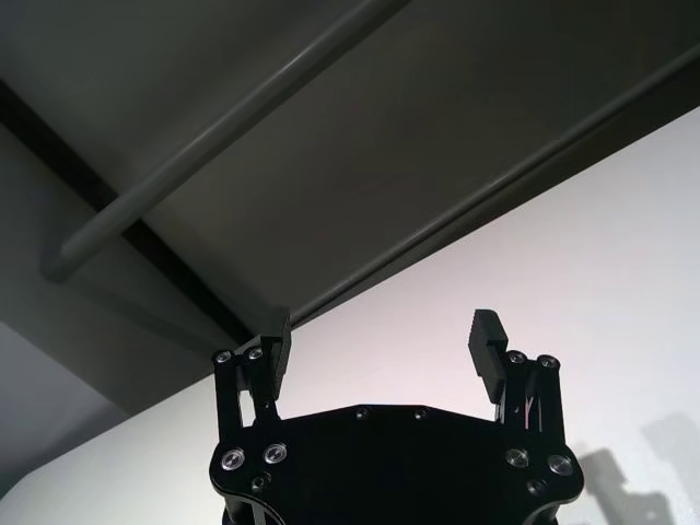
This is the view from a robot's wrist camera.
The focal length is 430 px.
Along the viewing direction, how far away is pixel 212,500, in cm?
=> 37.8 cm
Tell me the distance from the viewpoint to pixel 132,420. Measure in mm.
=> 633 mm
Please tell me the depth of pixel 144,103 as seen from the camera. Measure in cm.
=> 84.2 cm
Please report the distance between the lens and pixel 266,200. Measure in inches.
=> 36.7 in
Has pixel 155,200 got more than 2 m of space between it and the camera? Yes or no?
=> no
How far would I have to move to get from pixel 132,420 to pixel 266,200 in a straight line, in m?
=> 0.496 m
